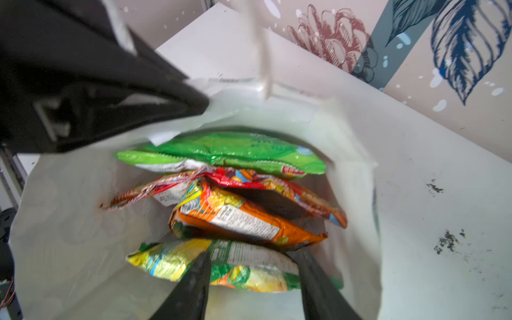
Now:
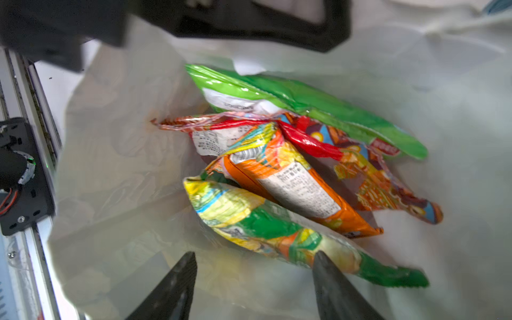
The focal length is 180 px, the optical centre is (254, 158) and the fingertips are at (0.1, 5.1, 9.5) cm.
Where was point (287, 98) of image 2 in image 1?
[204, 153]
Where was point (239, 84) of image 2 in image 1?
[159, 156]
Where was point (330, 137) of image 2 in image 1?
[245, 177]
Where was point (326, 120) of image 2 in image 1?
[238, 164]
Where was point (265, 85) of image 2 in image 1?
[183, 148]
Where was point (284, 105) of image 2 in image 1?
[202, 161]
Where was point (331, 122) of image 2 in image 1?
[242, 164]
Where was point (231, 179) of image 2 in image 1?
[190, 225]
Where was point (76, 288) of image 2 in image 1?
out of view
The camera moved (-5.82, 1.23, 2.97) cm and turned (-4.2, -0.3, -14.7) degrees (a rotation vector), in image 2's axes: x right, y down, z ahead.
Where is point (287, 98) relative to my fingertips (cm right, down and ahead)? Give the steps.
Same point in image 1: (204, 153)
Lens distortion: small
Corrected for the turn = (204, 153) rotated by (4.2, 0.3, 14.7) degrees = (209, 127)
Disparity in x = 209 - 287 = -78 px
Pixels from centre = 209 - 254 = -45 px
Depth = (focal length * move right - pixels from centre * move ahead) / disparity = (180 * (-5.82) - (-45) * 2.97) / (-78) = (-1047.6 - (-133.65)) / (-78) = -913.95 / (-78) = 11.7 cm
Right of the camera: about 2.2 cm
Down from the camera: about -3.6 cm
From the fingertips = (right, down, depth) - fingertips = (2.2, -3.6, 11.7) - (0.1, 5.1, 9.5) = (2.1, -8.7, 2.2) cm
Between the fingers? no
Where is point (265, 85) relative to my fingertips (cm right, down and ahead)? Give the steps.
Same point in image 1: (183, 148)
Lens distortion: small
Corrected for the turn = (183, 148) rotated by (4.2, 0.3, 14.7) degrees = (190, 117)
Disparity in x = 190 - 265 = -75 px
Pixels from centre = 190 - 254 = -64 px
Depth = (focal length * move right - pixels from centre * move ahead) / disparity = (180 * (-5.82) - (-64) * 2.97) / (-75) = (-1047.6 - (-190.08)) / (-75) = -857.52 / (-75) = 11.4 cm
Right of the camera: about 0.7 cm
Down from the camera: about -4.3 cm
From the fingertips = (right, down, depth) - fingertips = (0.7, -4.3, 11.4) - (0.1, 5.1, 9.5) = (0.6, -9.4, 1.9) cm
Between the fingers? no
